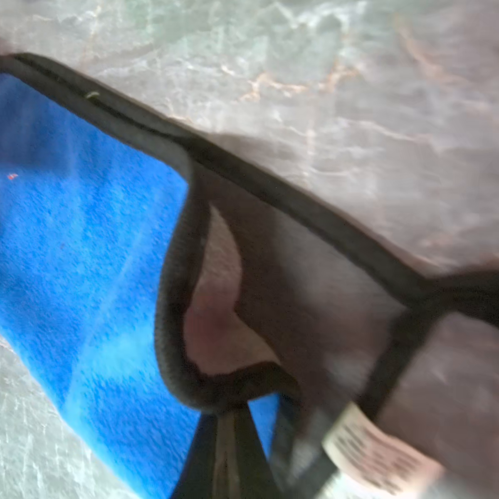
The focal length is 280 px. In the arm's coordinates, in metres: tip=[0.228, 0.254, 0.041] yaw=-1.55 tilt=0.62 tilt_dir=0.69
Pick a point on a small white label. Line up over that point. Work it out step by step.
Small white label: at (389, 470)
Going straight down, the gripper lands at: (253, 369)
Gap right in the picture ≈ 0.052 m
Gap up in the picture ≈ -0.025 m
Picture right, in the arm's axes = (cos(yaw), sin(yaw)) = (cos(-1.55), sin(-1.55)) = (0.021, -1.000)
Picture up, in the arm's axes = (-sin(yaw), cos(yaw)) = (1.000, 0.021)
Move = gap right × picture right + gap up × picture up = 0.052 × (0.021, -1.000) + (-0.025) × (1.000, 0.021) = (-0.024, -0.053) m
New position = tip + move = (0.228, 0.254) + (-0.024, -0.053) = (0.204, 0.201) m
Length of the move = √((-0.024)² + (-0.053)²) = 0.058 m
Lined up before moving (within 0.02 m)? 0.058 ≥ 0.02, so no
